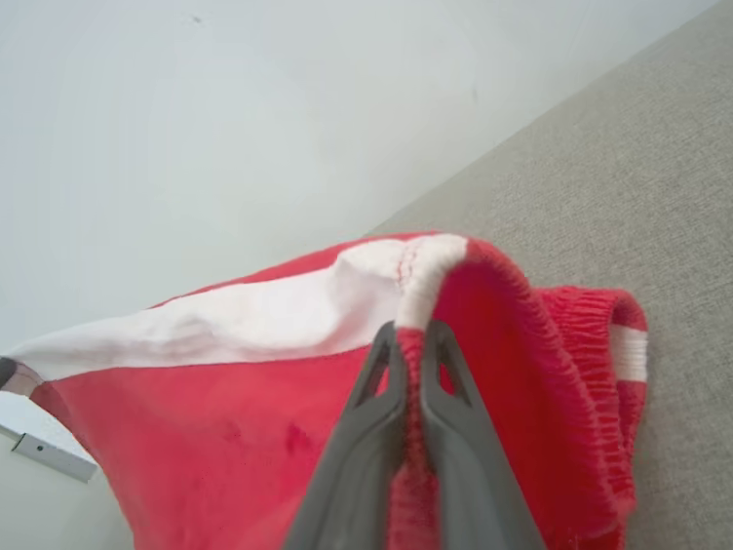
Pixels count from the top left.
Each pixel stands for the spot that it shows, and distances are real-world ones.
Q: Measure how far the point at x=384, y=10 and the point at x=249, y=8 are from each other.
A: 133 mm
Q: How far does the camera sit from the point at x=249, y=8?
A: 479 mm
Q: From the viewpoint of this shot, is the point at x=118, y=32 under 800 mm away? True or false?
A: true
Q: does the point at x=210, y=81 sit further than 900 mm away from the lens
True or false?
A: false
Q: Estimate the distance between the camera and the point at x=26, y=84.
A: 590 mm
